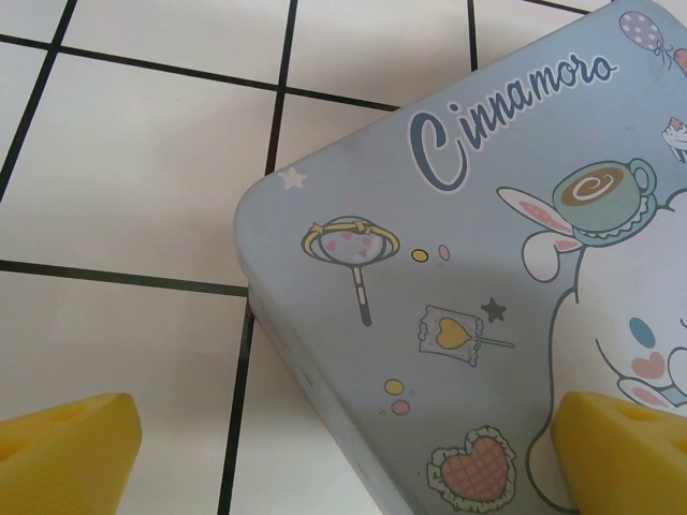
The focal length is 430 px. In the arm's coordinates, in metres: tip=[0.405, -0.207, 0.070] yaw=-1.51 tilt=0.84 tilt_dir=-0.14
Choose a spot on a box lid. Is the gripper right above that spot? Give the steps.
Box lid: at (472, 279)
Where the gripper would land: (347, 414)
Offset right in the image: about 0.028 m
Offset up in the image: about 0.030 m
Image right, in the arm's axes = (cos(yaw), sin(yaw)) = (cos(-1.51), sin(-1.51)) = (0.061, -0.998)
Image up, in the arm's axes = (-sin(yaw), cos(yaw)) = (0.998, 0.061)
Move = offset right * image right + offset up * image up = 0.028 * (0.061, -0.998) + 0.030 * (0.998, 0.061) = (0.032, -0.026) m
Goal = tip + move = (0.405, -0.207) + (0.032, -0.026) = (0.437, -0.233) m
Length of the move = sqrt(0.032^2 + (-0.026)^2) = 0.041 m
Lined up (within 0.02 m)? 0.041 >= 0.02, so no
